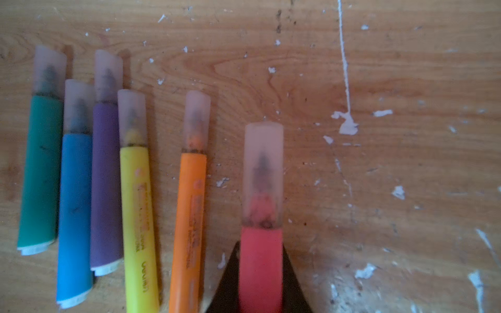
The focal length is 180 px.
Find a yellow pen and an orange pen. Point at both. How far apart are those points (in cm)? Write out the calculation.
Yellow pen: pixel (138, 216), depth ≈ 10.4 cm
Orange pen: pixel (190, 216), depth ≈ 10.0 cm
Offset across the image ≈ 3.2 cm
Depth offset = 10.4 - 10.0 = 0.4 cm
Total distance = √(offset across the image² + depth offset²) = √(3.2² + 0.4²) = 3.2 cm
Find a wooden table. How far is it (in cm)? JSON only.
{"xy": [406, 190], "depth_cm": 9.7}
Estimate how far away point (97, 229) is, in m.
0.105
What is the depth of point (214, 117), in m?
0.117
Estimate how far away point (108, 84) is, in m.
0.120
